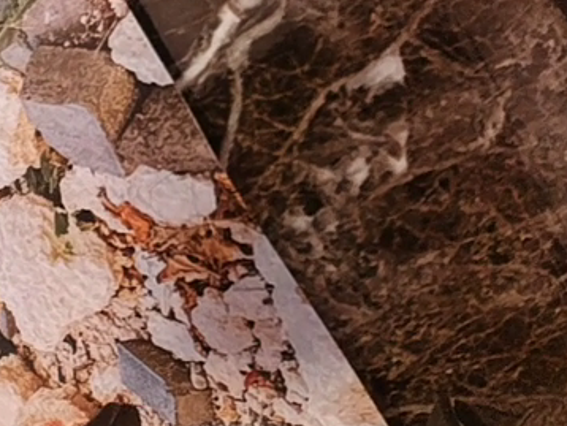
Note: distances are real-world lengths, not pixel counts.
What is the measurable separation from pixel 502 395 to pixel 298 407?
0.042m

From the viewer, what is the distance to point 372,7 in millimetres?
97

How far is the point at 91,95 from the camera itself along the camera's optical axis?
0.119 meters

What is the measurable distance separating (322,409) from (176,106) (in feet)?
0.230

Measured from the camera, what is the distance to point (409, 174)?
3.87 inches

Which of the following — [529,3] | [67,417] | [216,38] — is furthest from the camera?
[67,417]

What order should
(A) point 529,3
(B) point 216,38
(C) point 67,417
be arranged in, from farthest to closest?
(C) point 67,417 → (B) point 216,38 → (A) point 529,3

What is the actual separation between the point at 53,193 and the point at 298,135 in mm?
64

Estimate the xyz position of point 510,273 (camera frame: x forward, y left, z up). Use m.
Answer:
(0.094, -0.042, -0.012)

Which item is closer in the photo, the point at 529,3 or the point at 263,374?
the point at 529,3

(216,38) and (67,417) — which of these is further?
(67,417)

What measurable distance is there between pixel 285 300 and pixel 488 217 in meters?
0.042

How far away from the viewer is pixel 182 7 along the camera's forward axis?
0.110 metres

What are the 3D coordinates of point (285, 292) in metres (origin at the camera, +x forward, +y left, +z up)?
(0.108, 0.000, -0.016)

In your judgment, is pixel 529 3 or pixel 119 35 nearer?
pixel 529 3

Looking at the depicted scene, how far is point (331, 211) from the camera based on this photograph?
10.4 centimetres

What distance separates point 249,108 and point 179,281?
0.131ft

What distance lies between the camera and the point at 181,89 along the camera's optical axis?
0.112 meters

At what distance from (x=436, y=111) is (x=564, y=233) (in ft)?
0.108

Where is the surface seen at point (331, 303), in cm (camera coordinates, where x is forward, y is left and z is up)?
(10.6, -0.9, -1.8)

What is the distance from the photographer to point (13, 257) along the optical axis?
132mm

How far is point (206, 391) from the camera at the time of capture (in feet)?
0.382

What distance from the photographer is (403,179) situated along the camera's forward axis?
0.099 meters
